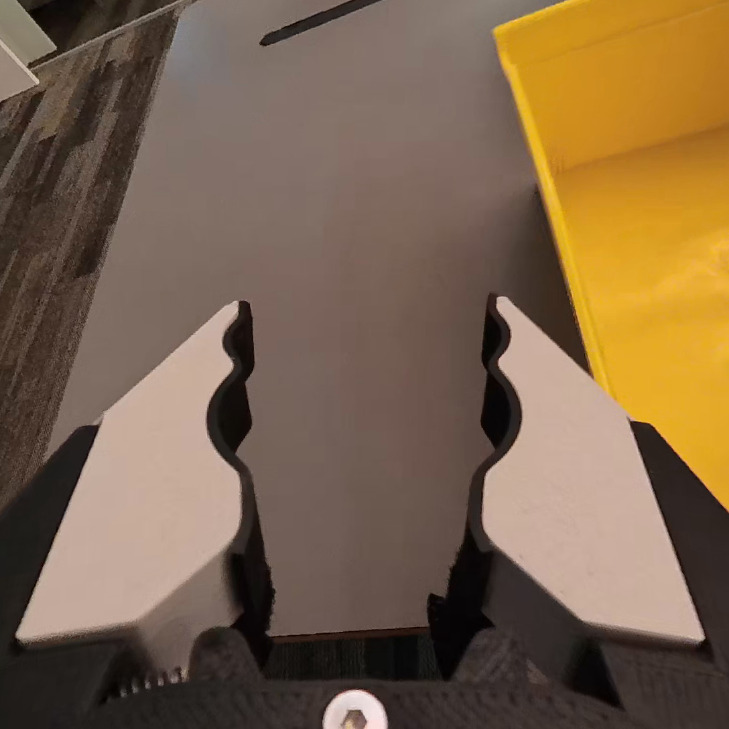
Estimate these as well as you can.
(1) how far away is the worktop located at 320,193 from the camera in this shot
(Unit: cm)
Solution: The camera is 42.8 centimetres from the worktop located at 320,193.
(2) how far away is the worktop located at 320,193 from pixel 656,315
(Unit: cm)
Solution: They're about 26.3 centimetres apart.
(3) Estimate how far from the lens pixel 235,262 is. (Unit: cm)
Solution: That's 42.4 centimetres.
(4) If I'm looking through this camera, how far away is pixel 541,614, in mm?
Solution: The depth is 66 millimetres.
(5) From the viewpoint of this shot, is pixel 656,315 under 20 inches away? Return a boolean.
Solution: True
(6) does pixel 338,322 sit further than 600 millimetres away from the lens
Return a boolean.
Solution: False
